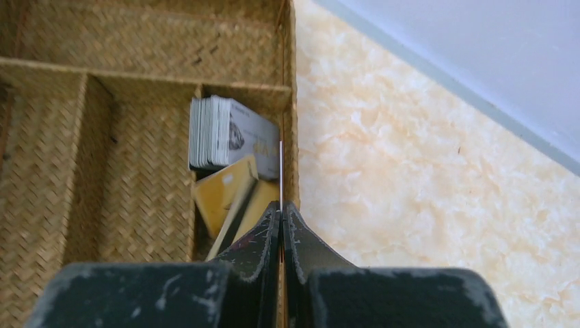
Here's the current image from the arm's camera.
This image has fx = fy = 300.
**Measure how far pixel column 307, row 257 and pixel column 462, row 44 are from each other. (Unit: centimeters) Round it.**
around 36 centimetres

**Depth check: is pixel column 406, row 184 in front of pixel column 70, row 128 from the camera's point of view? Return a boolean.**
false

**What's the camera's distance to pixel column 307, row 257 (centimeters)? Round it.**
around 8 centimetres

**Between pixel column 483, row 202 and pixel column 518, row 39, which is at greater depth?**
pixel column 483, row 202

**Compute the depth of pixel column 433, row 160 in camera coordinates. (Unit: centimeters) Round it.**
around 35 centimetres

